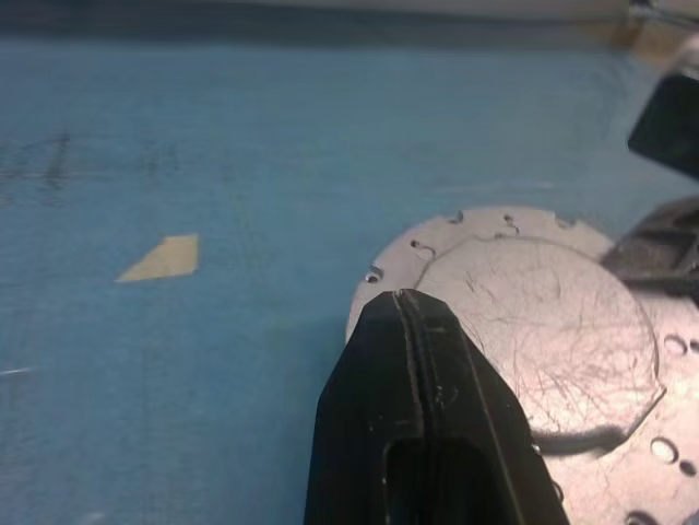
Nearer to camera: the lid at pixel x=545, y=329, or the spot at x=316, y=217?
the lid at pixel x=545, y=329

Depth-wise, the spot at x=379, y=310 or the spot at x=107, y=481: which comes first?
the spot at x=379, y=310

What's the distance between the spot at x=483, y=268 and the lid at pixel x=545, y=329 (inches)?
approximately 0.9 in

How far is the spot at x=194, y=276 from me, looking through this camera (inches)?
approximately 6.9 in

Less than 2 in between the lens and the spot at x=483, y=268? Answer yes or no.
no

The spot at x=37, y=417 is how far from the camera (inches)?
approximately 4.9 in

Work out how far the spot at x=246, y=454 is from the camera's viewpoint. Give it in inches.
approximately 4.9 in

